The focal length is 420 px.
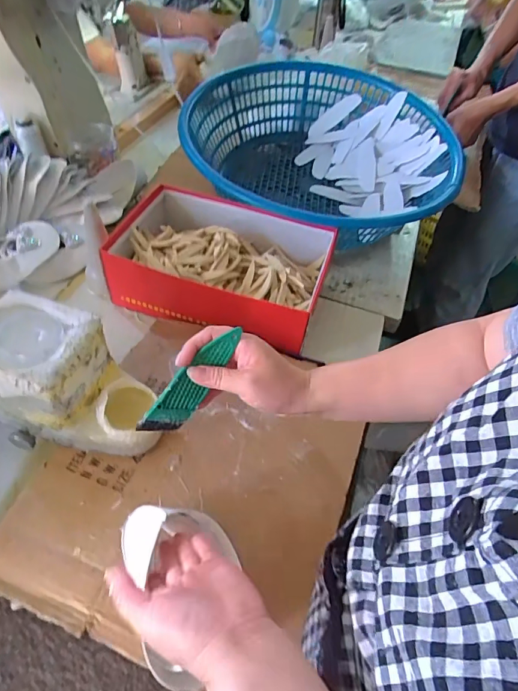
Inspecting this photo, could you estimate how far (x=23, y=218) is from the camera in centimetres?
76.4

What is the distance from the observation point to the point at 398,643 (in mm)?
211

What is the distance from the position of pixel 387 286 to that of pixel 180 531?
0.575 metres

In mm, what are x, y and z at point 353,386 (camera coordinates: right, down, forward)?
(91, 39, 401)

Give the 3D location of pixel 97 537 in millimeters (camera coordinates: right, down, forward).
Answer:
(-172, 205, 440)

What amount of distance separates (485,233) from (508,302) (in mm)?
411

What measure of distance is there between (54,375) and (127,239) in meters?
0.310

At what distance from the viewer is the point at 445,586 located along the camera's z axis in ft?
0.678

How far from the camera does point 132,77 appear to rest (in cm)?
125.7

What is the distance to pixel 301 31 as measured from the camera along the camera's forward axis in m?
1.703

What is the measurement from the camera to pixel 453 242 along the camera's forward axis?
4.075ft

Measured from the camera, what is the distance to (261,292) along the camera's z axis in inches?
25.53

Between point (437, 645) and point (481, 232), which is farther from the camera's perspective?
point (481, 232)

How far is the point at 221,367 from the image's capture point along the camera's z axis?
0.404m

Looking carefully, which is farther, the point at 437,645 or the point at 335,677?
the point at 335,677

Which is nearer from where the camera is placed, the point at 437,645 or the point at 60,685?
the point at 437,645

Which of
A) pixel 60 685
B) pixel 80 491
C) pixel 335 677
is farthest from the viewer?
pixel 80 491

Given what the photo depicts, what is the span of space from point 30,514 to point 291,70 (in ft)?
3.335

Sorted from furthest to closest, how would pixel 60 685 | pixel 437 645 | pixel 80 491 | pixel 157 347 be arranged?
1. pixel 157 347
2. pixel 80 491
3. pixel 60 685
4. pixel 437 645

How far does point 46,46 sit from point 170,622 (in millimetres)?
1070

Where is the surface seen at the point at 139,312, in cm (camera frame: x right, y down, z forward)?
(-19.5, -5.4, 67.8)

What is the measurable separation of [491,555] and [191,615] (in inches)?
7.64

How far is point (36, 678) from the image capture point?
37.2cm
